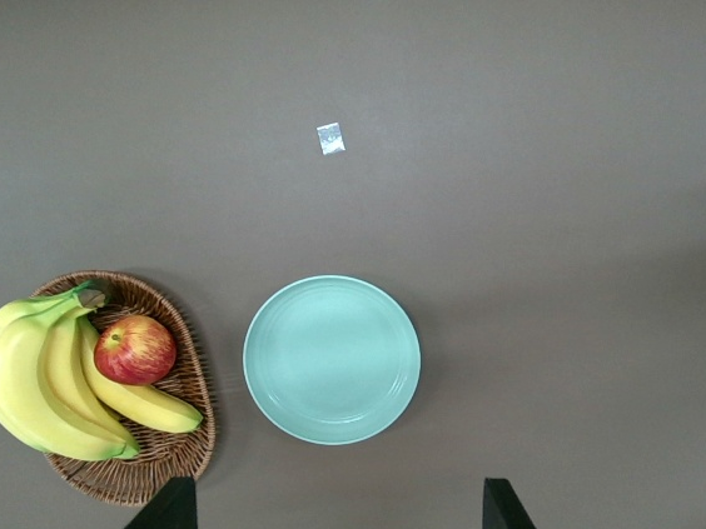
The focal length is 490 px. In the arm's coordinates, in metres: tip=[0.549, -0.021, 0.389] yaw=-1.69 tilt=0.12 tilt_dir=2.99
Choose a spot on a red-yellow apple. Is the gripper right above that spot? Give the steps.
Red-yellow apple: pixel (135, 349)
Going straight down, the gripper lands at: (363, 289)
Error right in the picture ≈ -0.228 m
Error up in the picture ≈ -0.044 m
Picture right, in the arm's axes = (cos(yaw), sin(yaw)) = (cos(-1.69), sin(-1.69)) = (-0.119, -0.993)
Picture up, in the arm's axes = (-sin(yaw), cos(yaw)) = (0.993, -0.119)
Move = error right × picture right + error up × picture up = -0.228 × (-0.119, -0.993) + (-0.044) × (0.993, -0.119) = (-0.017, 0.232) m
New position = tip + move = (0.549, -0.021) + (-0.017, 0.232) = (0.532, 0.211) m
Distance to move = √((-0.017)² + 0.232²) = 0.233 m
Lined up (within 0.02 m)? 0.233 ≥ 0.02, so no
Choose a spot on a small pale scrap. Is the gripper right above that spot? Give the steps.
Small pale scrap: pixel (331, 136)
Going straight down, the gripper lands at: (363, 289)
Error right in the picture ≈ -0.031 m
Error up in the picture ≈ 0.165 m
Picture right, in the arm's axes = (cos(yaw), sin(yaw)) = (cos(-1.69), sin(-1.69)) = (-0.119, -0.993)
Picture up, in the arm's axes = (-sin(yaw), cos(yaw)) = (0.993, -0.119)
Move = error right × picture right + error up × picture up = -0.031 × (-0.119, -0.993) + 0.165 × (0.993, -0.119) = (0.168, 0.011) m
New position = tip + move = (0.549, -0.021) + (0.168, 0.011) = (0.717, -0.010) m
Distance to move = √(0.168² + 0.011²) = 0.168 m
Lined up (within 0.02 m)? 0.168 ≥ 0.02, so no
